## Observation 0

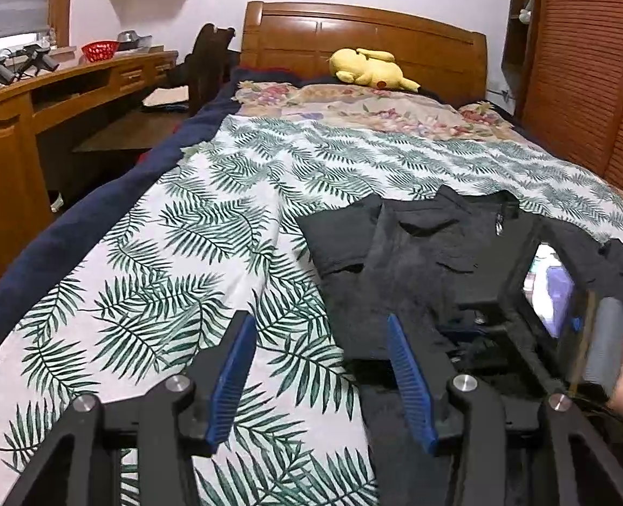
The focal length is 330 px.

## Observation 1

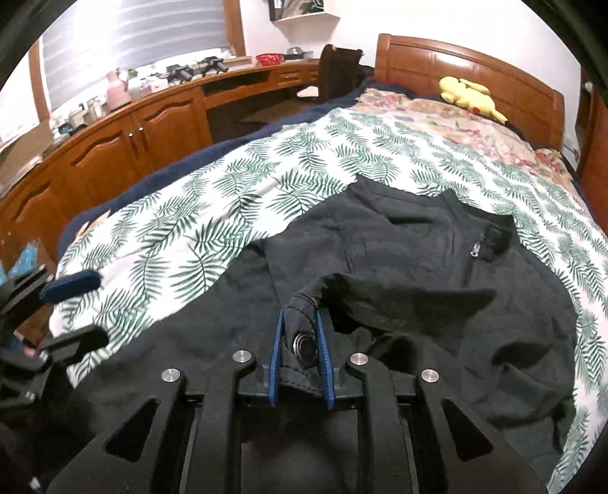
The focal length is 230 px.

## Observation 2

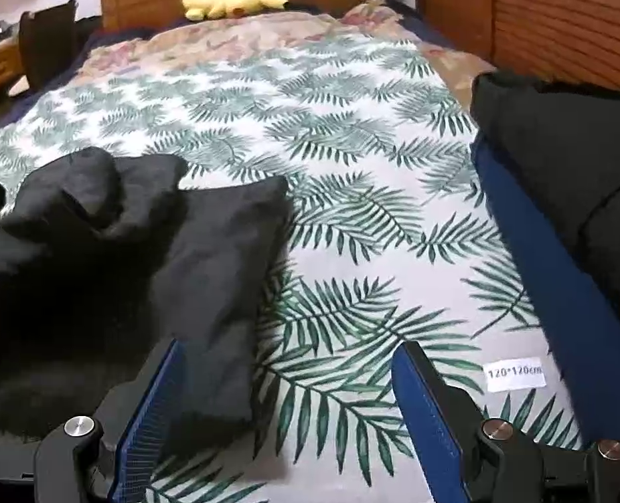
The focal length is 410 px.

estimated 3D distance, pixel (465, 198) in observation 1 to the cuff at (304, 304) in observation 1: 19 inches
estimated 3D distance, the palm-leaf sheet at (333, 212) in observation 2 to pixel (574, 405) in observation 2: 12 inches
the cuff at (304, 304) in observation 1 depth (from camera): 5 inches
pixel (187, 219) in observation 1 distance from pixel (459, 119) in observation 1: 53 inches
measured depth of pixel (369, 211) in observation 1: 13 inches
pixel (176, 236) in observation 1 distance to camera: 14 inches
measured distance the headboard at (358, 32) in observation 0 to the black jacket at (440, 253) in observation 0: 65 inches
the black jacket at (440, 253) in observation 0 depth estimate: 17 inches
